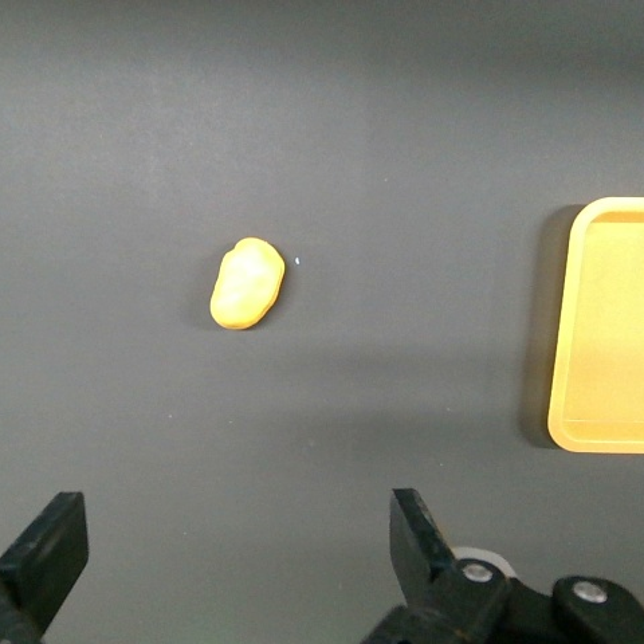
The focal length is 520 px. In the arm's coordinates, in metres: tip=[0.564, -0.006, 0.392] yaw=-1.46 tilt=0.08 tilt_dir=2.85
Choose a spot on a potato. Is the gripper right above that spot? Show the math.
Potato: at (248, 282)
Going straight down, the gripper lands at: (274, 326)
Offset right in the image ≈ -0.022 m
Offset up in the image ≈ 0.052 m
Image right, in the arm's axes = (cos(yaw), sin(yaw)) = (cos(-1.46), sin(-1.46)) = (0.111, -0.994)
Image up, in the arm's axes = (-sin(yaw), cos(yaw)) = (0.994, 0.111)
Move = offset right × image right + offset up × image up = -0.022 × (0.111, -0.994) + 0.052 × (0.994, 0.111) = (0.049, 0.028) m
New position = tip + move = (0.564, -0.006) + (0.049, 0.028) = (0.613, 0.022) m
Length of the move = √(0.049² + 0.028²) = 0.056 m
Lined up (within 0.02 m)? 0.056 ≥ 0.02, so no
